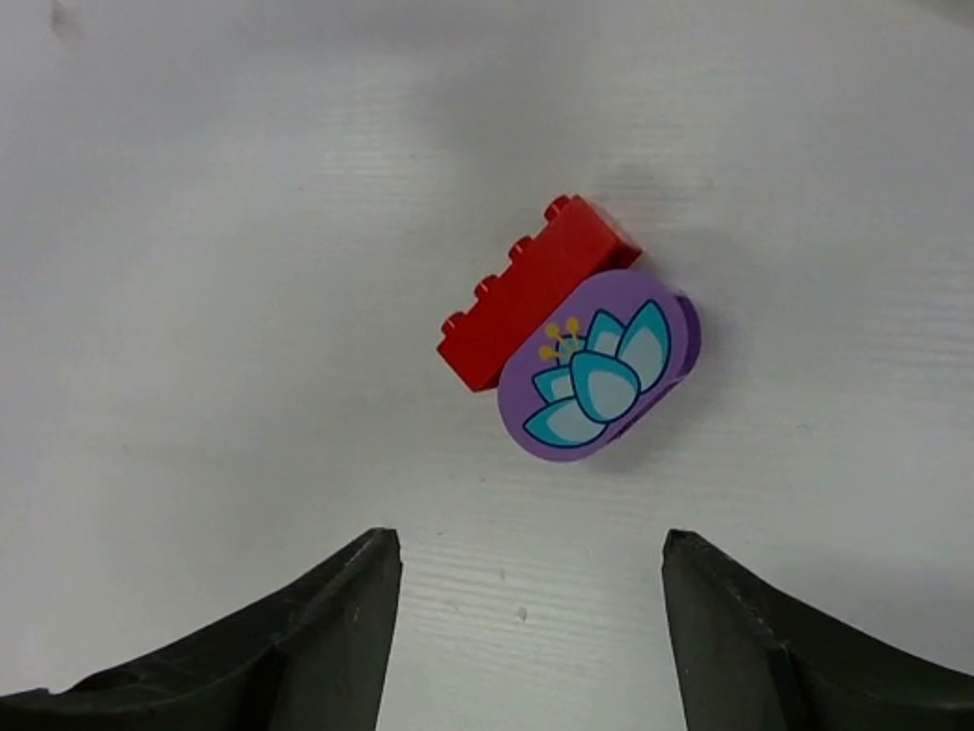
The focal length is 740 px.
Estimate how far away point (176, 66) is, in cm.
28.2
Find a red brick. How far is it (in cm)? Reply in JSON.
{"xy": [531, 315], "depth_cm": 21.4}
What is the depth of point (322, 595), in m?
0.10
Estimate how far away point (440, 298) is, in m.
0.26
